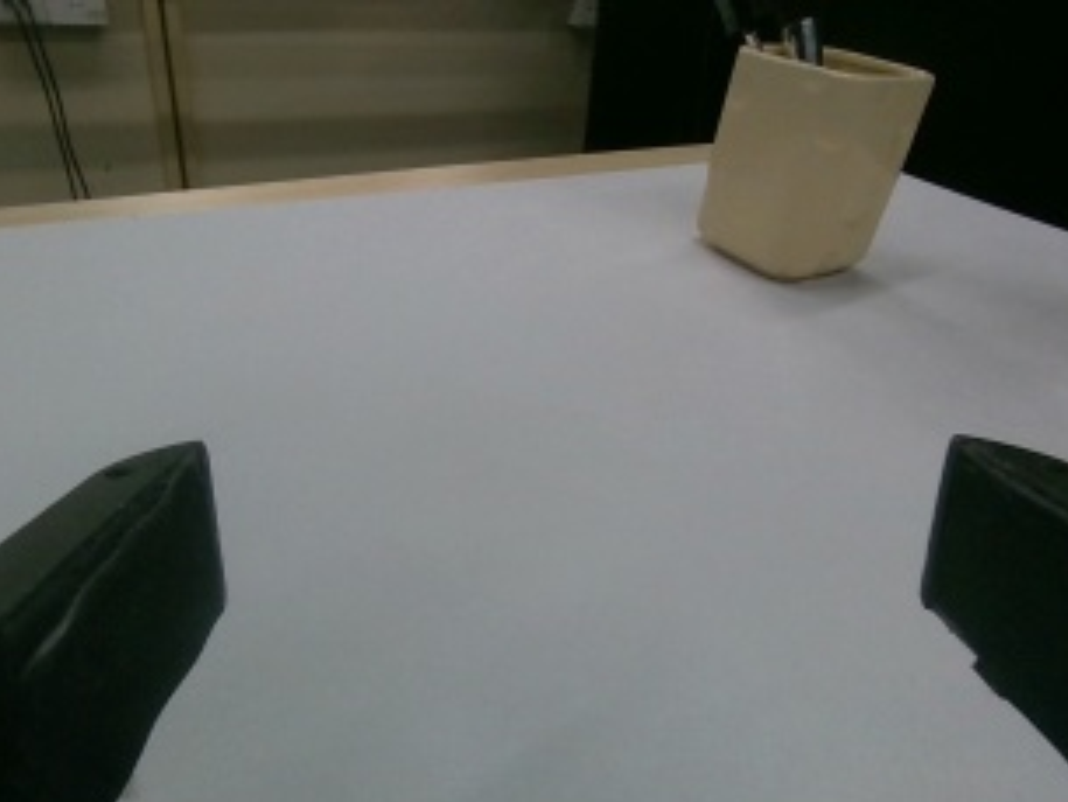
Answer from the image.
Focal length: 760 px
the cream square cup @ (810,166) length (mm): 140
